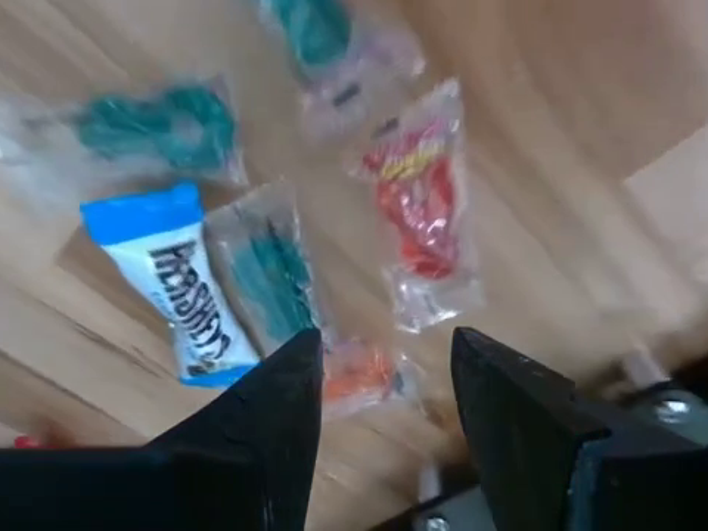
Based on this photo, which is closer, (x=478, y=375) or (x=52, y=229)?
(x=478, y=375)

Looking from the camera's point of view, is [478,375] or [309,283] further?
[309,283]

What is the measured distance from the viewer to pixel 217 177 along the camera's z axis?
0.504ft

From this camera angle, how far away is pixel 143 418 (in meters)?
0.215

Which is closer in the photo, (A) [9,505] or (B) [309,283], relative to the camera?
(A) [9,505]

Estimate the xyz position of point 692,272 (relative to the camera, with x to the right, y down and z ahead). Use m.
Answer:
(0.120, 0.002, 0.170)

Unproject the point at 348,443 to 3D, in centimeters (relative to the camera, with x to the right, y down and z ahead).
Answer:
(-0.2, 8.2, 22.0)

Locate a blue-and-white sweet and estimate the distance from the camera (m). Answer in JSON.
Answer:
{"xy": [186, 288], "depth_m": 0.152}

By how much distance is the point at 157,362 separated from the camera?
0.647ft

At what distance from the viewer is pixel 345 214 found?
0.528 ft

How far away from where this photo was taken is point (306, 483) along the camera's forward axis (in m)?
0.085

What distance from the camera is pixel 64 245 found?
169mm

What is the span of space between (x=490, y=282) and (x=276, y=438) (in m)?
0.127

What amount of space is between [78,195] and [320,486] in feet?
0.566

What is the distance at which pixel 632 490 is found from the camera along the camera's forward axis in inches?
1.96

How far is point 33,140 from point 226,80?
0.067m

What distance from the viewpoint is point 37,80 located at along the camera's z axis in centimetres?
14.0

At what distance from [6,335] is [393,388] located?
0.524ft
